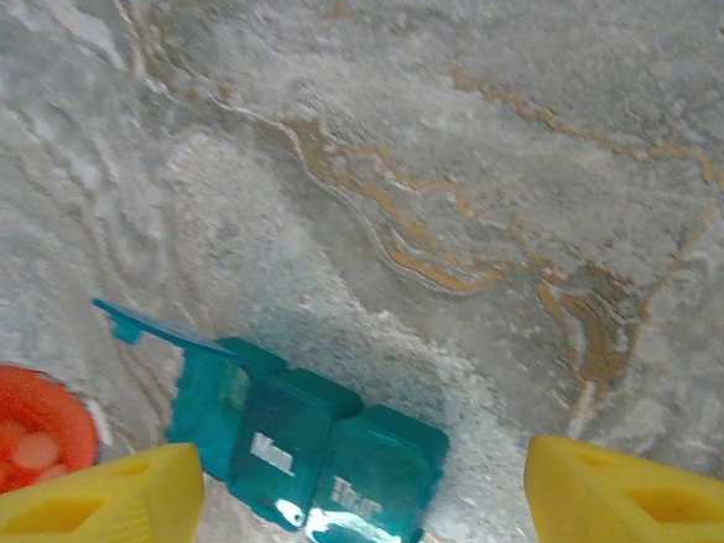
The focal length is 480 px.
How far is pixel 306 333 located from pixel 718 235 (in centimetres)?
11.5

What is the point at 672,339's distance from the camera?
0.115 meters

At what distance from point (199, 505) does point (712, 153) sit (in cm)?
13.5

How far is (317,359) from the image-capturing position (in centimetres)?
15.7

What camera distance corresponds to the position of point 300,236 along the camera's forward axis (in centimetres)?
15.9

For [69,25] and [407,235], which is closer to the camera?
[407,235]

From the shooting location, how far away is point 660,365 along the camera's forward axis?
11.6cm

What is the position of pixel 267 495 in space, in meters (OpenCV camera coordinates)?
(-0.027, 0.065, 0.137)

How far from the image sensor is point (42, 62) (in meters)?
0.216

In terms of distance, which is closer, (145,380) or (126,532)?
(126,532)

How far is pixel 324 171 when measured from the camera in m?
0.155

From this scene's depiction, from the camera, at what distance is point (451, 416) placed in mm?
138

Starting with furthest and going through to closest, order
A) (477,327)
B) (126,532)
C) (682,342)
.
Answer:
(477,327) → (682,342) → (126,532)

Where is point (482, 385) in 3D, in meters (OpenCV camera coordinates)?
(0.033, 0.032, 0.134)

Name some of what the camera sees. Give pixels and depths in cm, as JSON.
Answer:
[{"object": "pill organiser", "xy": [313, 459], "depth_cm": 13.0}]

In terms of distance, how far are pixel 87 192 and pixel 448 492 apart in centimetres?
18.5

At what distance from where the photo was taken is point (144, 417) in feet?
0.628

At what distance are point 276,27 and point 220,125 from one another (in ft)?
0.126
